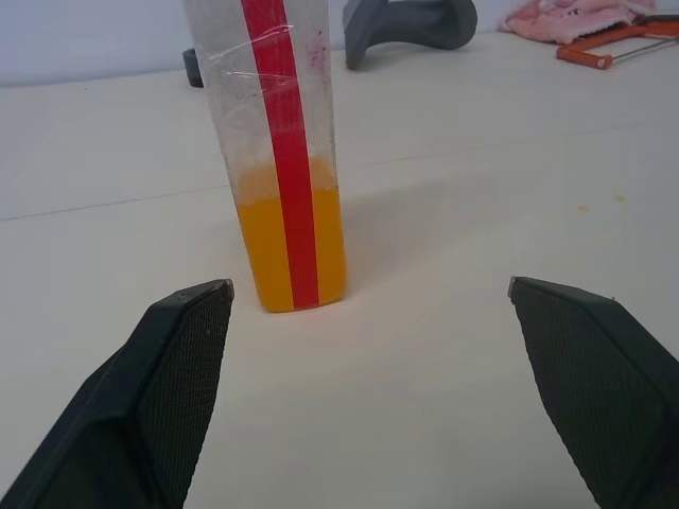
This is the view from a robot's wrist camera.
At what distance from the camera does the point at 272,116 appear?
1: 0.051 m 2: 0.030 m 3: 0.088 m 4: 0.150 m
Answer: 4
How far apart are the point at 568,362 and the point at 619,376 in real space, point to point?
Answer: 0.014 m
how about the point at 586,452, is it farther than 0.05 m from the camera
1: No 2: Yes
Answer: 2
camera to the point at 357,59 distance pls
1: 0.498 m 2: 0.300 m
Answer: 1
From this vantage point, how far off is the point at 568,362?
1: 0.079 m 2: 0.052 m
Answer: 1
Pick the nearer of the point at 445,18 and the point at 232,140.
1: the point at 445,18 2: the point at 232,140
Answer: 2
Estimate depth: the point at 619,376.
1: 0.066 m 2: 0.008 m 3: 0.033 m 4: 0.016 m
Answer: 1
